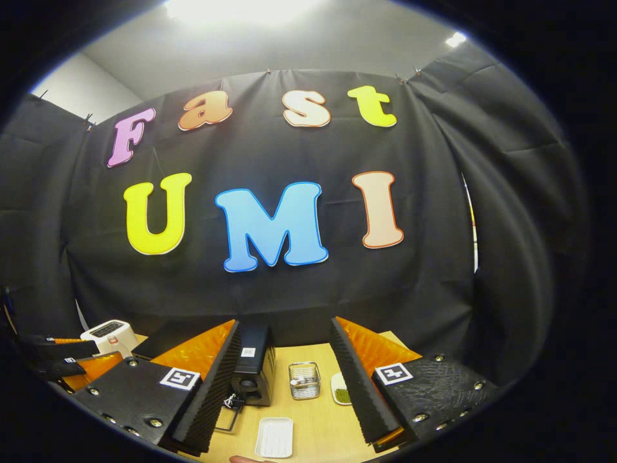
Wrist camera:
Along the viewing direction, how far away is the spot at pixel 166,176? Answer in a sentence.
That's 22.9 inches.
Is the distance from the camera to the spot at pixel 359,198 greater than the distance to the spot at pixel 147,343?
Yes.
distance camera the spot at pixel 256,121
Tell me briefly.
Maybe 25.9 inches.
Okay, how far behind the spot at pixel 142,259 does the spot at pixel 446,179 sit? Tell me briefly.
4.3 inches, approximately.
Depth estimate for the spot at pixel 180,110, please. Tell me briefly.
23.5 inches, roughly.
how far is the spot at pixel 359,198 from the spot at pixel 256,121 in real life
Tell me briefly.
19.6 inches or so.
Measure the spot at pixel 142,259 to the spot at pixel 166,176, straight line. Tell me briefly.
roughly 14.2 inches
